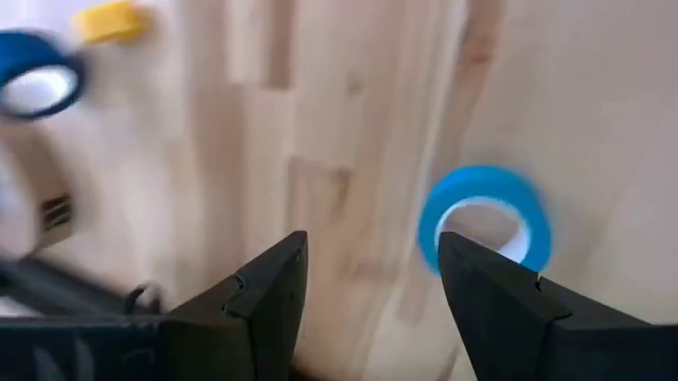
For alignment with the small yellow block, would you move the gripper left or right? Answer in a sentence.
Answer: Measured against the claw, the small yellow block lies left.
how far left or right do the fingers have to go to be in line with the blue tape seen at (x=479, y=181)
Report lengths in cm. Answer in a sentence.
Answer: To be in line with the blue tape seen at (x=479, y=181), the fingertips should slide 5.5cm right.
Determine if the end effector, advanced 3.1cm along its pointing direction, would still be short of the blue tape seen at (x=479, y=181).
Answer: Yes
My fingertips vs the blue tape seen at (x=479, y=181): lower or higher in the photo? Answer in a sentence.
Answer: The fingertips are lower in the photo.
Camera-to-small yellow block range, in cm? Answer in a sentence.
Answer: The small yellow block sits 20.9cm from the camera.
